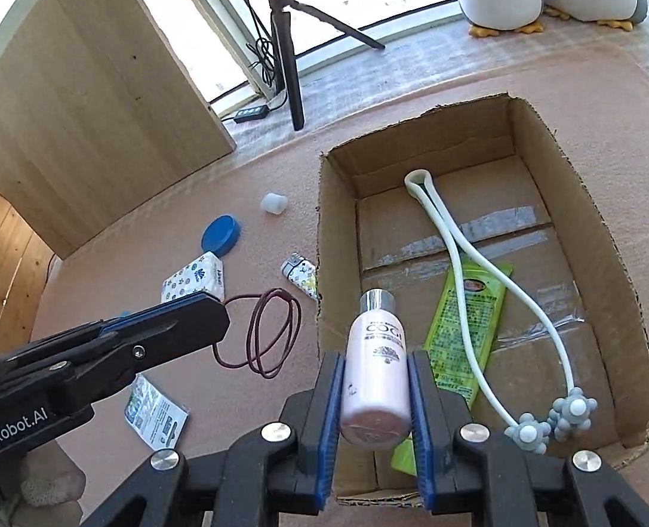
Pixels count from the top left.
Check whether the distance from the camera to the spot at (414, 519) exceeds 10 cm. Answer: Yep
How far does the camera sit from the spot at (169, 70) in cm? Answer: 41.2 cm
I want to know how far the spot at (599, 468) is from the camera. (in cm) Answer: 5.3 cm
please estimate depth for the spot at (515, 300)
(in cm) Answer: 21.5 cm
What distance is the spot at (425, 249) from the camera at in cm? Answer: 26.6 cm
